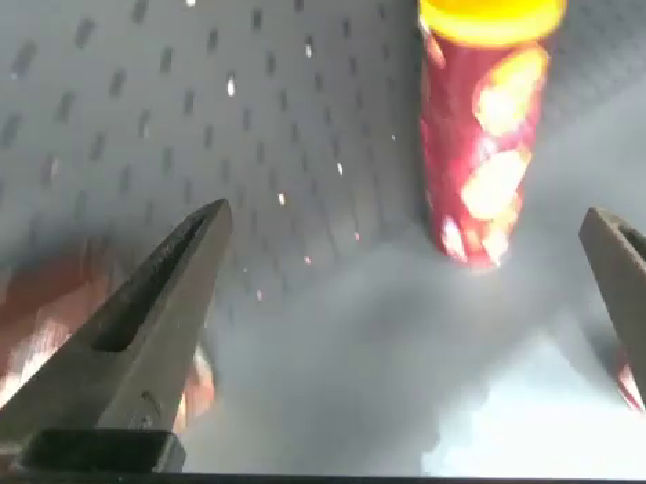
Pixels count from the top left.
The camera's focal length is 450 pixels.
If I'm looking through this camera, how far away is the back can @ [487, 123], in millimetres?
~247 millimetres

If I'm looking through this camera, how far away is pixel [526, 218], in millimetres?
~388 millimetres

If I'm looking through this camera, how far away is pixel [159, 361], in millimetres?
~89 millimetres

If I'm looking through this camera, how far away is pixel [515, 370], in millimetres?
~309 millimetres

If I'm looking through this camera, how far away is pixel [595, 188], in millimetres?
~397 millimetres

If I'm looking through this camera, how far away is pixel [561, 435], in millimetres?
~279 millimetres

